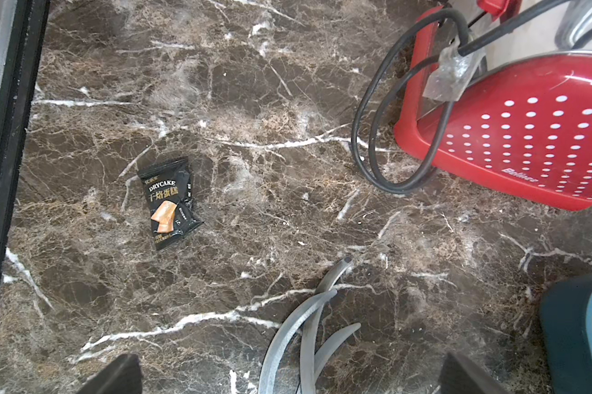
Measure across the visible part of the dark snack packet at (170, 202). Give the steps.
Actual size ≈ 7.6 cm
Opposite edges: (161, 163), (179, 239)
Size in pixels = sqrt((179 - 161)^2 + (239 - 163)^2) = 78 px
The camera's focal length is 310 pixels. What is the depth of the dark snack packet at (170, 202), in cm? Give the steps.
Depth = focal length * actual size / size in pixels = 310 * 7.6 / 78 = 30.2 cm
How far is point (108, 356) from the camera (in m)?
0.296
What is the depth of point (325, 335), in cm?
33.3
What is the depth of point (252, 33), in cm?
36.9
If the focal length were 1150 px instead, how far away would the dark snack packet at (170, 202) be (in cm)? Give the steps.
Depth = focal length * actual size / size in pixels = 1150 * 7.6 / 78 = 112.1 cm
